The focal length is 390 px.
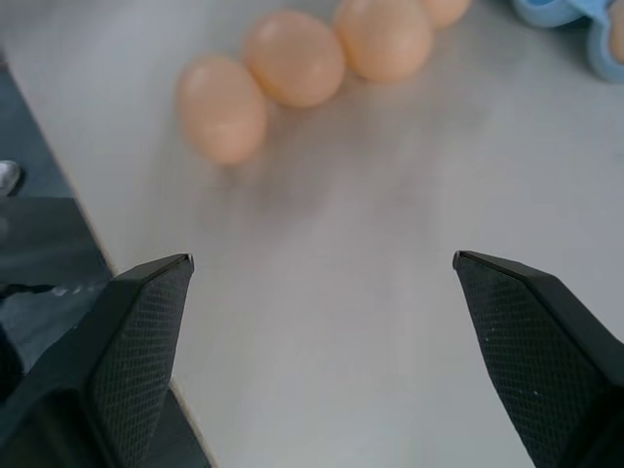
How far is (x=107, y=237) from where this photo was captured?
176mm

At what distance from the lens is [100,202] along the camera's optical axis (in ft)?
0.60

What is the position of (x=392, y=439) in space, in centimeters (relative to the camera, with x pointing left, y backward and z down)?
(-2.9, -12.7, 6.9)

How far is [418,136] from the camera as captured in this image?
0.18 meters

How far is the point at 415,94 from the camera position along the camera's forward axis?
0.614ft

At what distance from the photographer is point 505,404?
79 millimetres

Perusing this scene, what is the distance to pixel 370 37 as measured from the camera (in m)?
0.17

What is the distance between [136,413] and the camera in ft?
0.22

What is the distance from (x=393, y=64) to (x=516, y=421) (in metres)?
0.15

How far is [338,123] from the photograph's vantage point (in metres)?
0.19

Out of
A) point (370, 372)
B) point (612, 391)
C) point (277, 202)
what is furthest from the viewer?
point (277, 202)

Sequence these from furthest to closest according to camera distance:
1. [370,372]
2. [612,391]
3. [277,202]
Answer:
[277,202] > [370,372] > [612,391]

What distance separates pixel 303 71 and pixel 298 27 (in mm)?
19

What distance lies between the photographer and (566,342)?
6.2cm

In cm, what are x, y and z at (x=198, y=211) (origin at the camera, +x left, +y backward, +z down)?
(5.0, -17.6, -1.0)

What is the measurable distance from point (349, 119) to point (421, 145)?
0.120ft

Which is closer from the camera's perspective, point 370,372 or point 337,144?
point 370,372

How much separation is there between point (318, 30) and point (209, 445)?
0.17 m

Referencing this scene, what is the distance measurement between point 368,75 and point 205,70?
0.07 meters

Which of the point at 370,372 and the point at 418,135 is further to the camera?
the point at 418,135

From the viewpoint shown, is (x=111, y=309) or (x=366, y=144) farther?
(x=366, y=144)

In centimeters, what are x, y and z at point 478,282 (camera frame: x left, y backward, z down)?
(-4.1, -9.1, 1.2)
